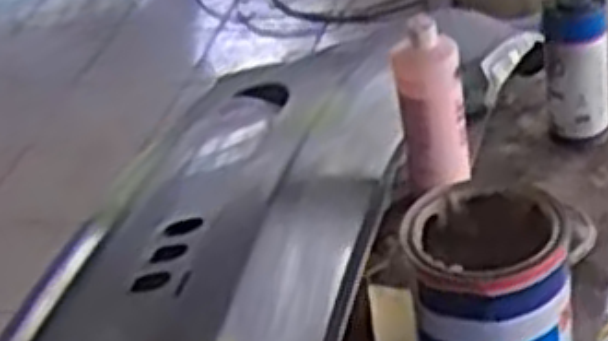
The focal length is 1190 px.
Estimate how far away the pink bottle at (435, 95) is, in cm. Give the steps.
Endpoints: (417, 15), (444, 187)
Actual size: about 21.4 cm
Size in the image = sqrt((444 - 417)^2 + (187 - 15)^2) = 174 px
Depth = focal length * actual size / size in the image = 1190 * 21.4 / 174 = 146.4 cm
